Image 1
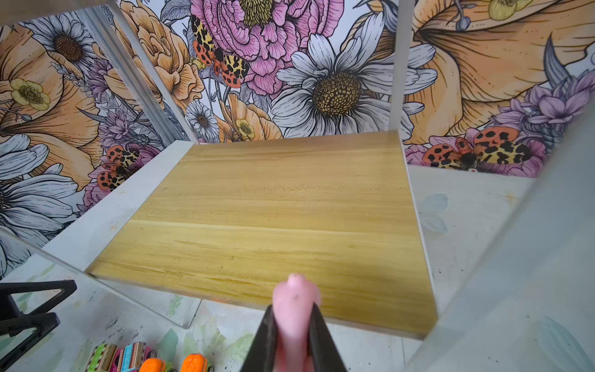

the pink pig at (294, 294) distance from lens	8.7 centimeters
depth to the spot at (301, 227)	17.7 centimeters
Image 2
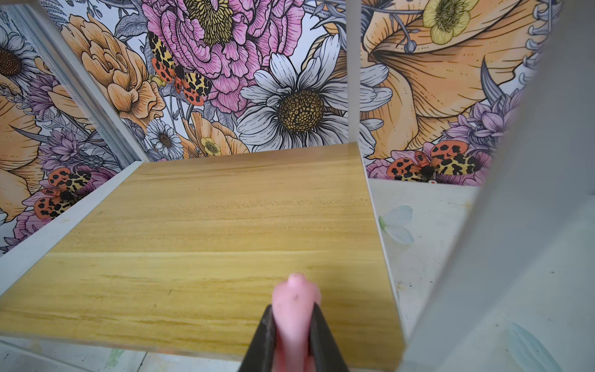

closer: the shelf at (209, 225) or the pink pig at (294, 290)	The pink pig
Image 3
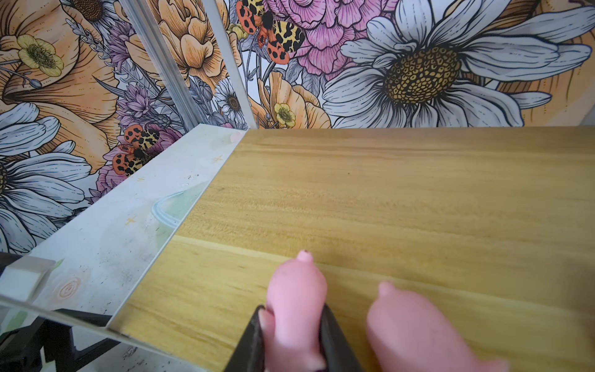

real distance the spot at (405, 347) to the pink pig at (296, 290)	4.2 centimeters
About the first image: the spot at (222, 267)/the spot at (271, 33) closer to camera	The spot at (222, 267)
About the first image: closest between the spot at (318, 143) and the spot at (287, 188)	The spot at (287, 188)
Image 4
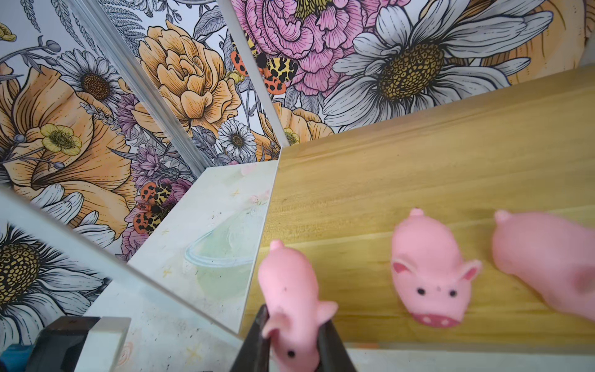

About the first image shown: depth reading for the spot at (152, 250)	19.7 centimeters
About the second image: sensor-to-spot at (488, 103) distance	32.0 centimeters
